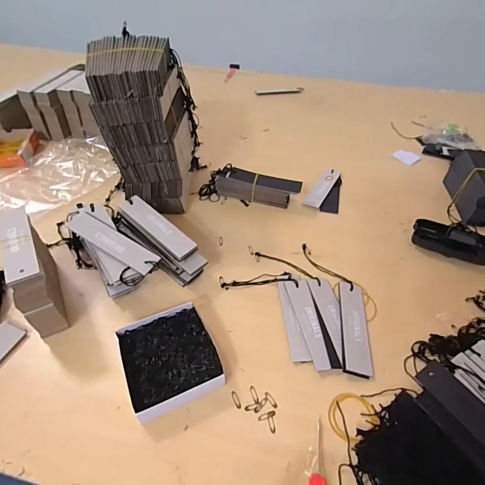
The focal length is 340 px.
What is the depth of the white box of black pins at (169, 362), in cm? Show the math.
Edge pixels: (125, 378), (213, 342)
Actual size: about 10.9 cm
Apparent size = sqrt((213 - 125)^2 + (378 - 342)^2) = 95 px
Distance = focal length * actual size / apparent size = 340 * 10.9 / 95 = 39.0 cm
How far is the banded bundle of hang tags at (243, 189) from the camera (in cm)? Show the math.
Edge pixels: (208, 180), (300, 193)
Actual size: about 16.2 cm
Apparent size = sqrt((300 - 208)^2 + (193 - 180)^2) = 93 px
Distance = focal length * actual size / apparent size = 340 * 16.2 / 93 = 59.2 cm
